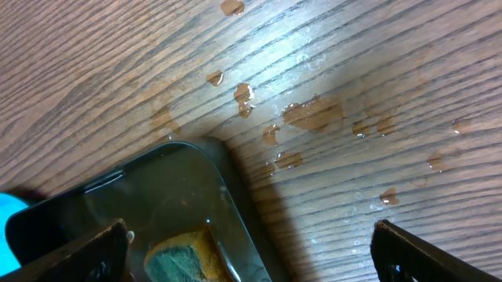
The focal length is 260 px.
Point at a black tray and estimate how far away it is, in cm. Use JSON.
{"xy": [173, 190], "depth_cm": 19.2}
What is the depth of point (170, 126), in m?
0.184
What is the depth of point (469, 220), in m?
0.154
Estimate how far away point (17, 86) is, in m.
0.206
